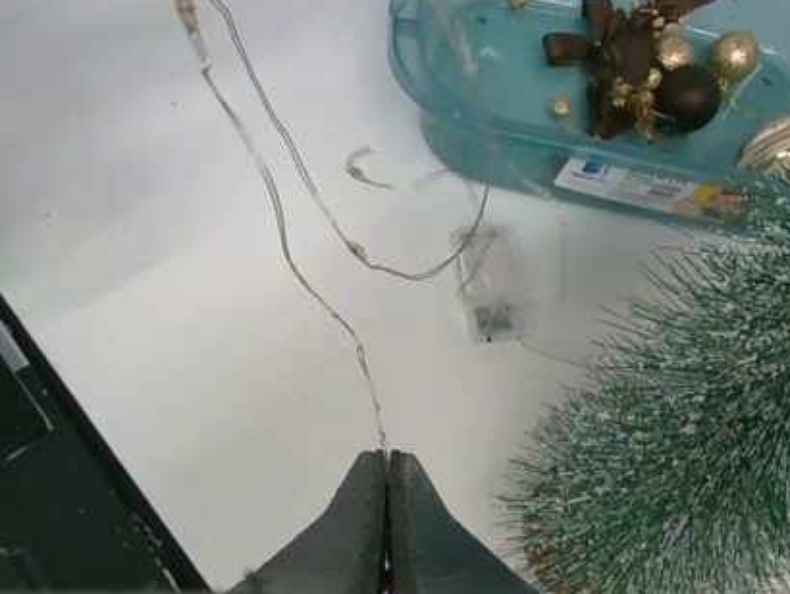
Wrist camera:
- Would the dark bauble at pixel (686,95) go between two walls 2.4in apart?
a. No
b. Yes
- b. Yes
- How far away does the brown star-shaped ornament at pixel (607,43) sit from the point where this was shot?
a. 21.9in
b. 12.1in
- a. 21.9in
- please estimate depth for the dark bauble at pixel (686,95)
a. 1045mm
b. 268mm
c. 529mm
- c. 529mm
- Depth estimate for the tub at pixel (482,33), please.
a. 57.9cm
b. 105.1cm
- a. 57.9cm
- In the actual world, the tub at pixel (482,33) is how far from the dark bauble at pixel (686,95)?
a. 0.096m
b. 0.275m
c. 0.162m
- c. 0.162m
